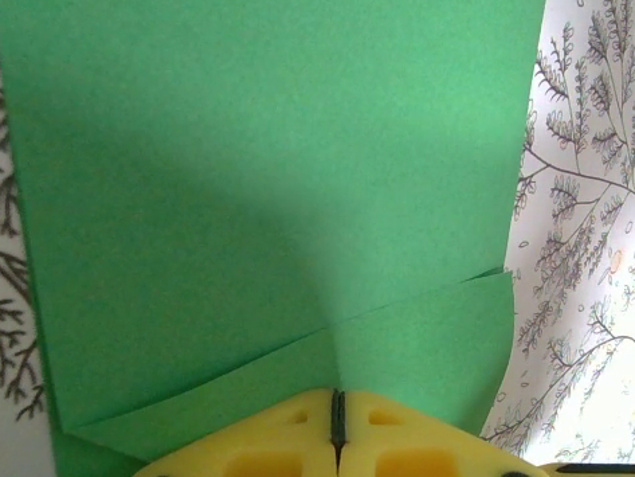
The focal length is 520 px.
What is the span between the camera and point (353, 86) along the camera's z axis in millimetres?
80

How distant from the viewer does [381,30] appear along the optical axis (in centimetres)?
8.1

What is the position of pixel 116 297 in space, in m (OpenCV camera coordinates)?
(-0.024, 0.007, 0.063)

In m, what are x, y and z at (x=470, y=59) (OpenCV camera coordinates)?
(0.029, -0.034, 0.098)

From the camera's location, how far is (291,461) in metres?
0.07

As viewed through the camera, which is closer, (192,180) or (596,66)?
(192,180)

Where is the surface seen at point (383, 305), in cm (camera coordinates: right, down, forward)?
(1.2, 1.3, 9.9)

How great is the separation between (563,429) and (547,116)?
0.409 feet

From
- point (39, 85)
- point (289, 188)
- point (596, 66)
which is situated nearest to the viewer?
point (39, 85)

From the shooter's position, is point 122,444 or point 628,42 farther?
point 628,42

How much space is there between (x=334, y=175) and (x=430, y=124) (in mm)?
24

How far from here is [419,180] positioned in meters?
0.10

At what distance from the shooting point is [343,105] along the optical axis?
8.0 centimetres

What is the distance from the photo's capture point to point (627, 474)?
4.97 inches

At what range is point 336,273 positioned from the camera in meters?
0.09

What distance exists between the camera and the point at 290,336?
0.277ft

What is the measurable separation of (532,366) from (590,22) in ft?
0.32

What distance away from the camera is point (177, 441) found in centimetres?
7.4

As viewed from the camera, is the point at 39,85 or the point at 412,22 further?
the point at 412,22

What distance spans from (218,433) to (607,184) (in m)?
0.14

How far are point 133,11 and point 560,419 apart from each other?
192 mm

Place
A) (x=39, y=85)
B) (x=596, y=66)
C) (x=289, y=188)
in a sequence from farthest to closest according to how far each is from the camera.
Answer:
1. (x=596, y=66)
2. (x=289, y=188)
3. (x=39, y=85)

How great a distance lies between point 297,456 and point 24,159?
5.0 cm
